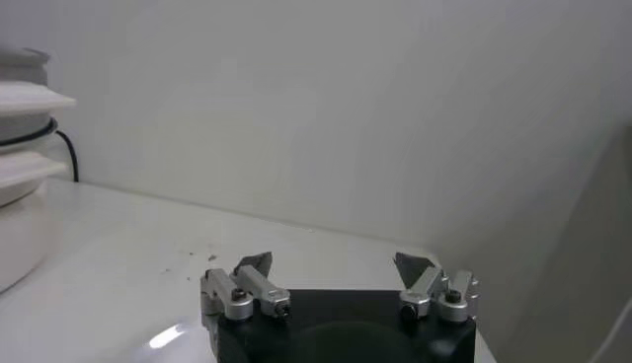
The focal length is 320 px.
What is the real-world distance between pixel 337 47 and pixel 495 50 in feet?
0.762

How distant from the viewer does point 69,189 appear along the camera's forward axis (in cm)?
53.9

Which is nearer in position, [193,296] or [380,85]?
[193,296]

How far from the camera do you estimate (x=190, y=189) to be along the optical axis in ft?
1.874

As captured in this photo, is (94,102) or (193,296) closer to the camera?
(193,296)

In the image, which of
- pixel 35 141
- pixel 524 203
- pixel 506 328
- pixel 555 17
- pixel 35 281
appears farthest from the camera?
pixel 506 328

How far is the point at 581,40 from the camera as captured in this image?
18.11 inches

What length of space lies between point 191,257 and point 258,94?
266 millimetres

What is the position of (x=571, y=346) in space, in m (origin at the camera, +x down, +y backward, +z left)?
(0.302, -0.591, -0.464)

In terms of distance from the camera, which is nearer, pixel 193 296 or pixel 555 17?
pixel 193 296

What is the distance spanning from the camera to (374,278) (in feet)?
1.508

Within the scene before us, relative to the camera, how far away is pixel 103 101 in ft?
1.760

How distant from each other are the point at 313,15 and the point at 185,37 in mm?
203

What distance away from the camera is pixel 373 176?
541 mm

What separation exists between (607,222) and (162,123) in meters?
0.761

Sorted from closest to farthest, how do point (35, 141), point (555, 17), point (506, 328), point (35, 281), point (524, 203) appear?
point (35, 141), point (35, 281), point (555, 17), point (524, 203), point (506, 328)

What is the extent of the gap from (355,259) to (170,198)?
13.59 inches

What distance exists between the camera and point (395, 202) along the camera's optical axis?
21.75 inches

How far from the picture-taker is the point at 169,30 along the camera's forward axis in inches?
19.61

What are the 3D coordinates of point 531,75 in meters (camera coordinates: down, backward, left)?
(-0.160, -0.477, -0.316)

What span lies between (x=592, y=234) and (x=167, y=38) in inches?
30.19

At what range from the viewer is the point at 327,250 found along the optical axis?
0.511m

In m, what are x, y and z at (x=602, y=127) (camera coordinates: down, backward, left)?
(-0.085, -0.492, -0.434)
